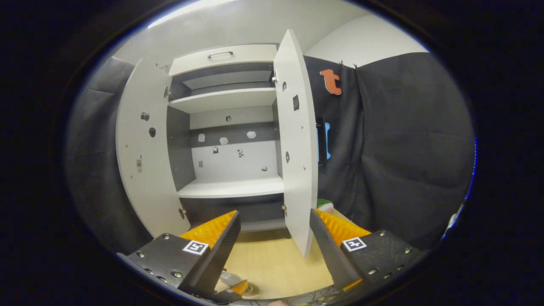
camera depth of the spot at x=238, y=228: 13cm.
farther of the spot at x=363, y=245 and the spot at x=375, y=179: The spot at x=375, y=179.
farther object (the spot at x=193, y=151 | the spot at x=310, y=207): The spot at x=193, y=151.
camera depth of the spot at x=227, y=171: 76cm.
